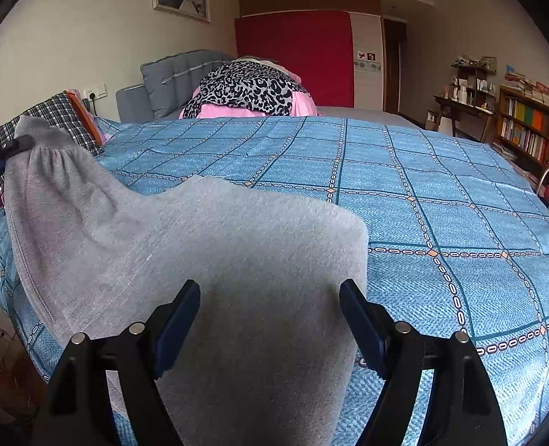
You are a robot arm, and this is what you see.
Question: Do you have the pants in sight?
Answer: yes

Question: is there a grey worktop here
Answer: no

